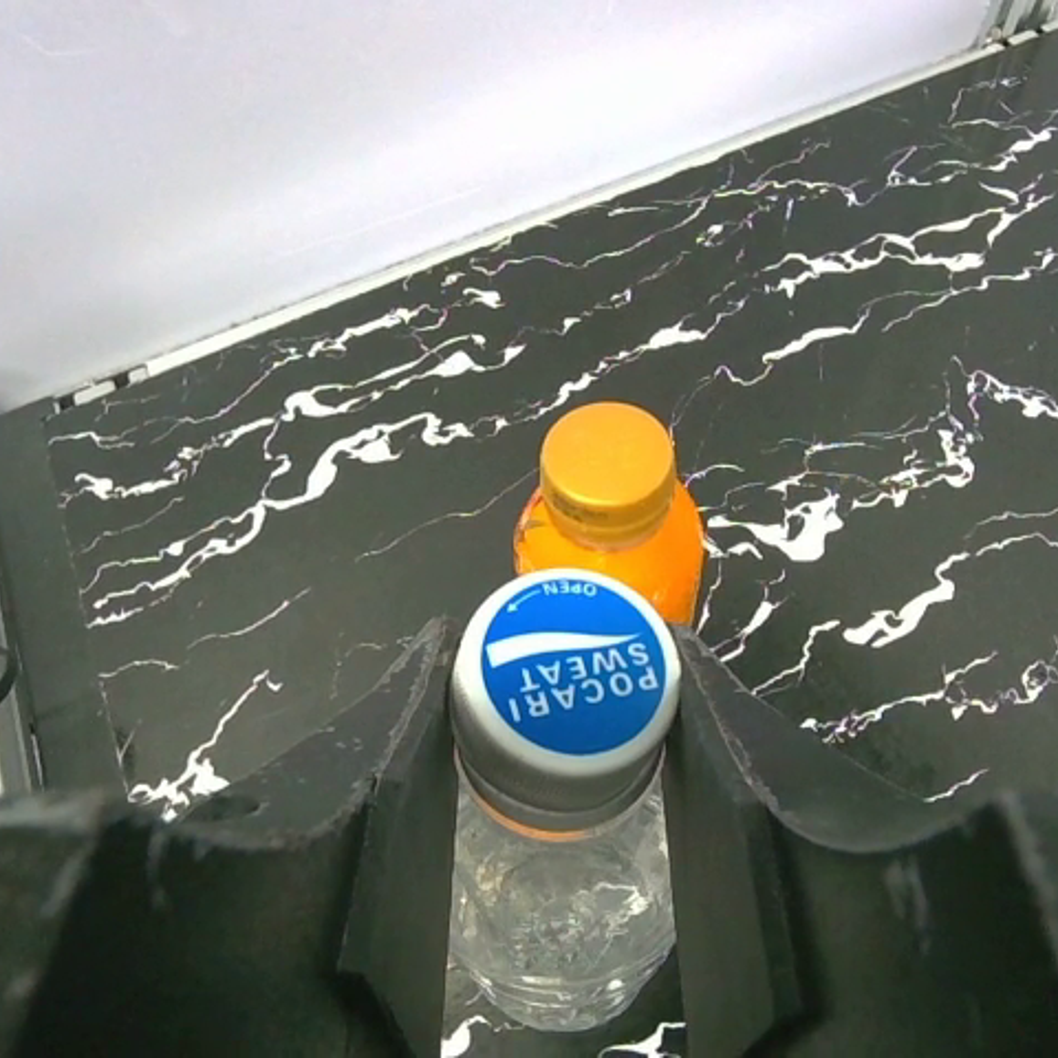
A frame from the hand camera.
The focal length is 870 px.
Input: Compared to the orange-coloured bottle, is the cap at (563, 699) down or up on screen?
Output: down
Input: Is the cap at (563, 699) too wide for a parallel gripper with a 3 inches stroke?
Output: No.
Input: Versus the cap at (563, 699), is the orange-coloured bottle closer or farther in camera depth?
Output: farther
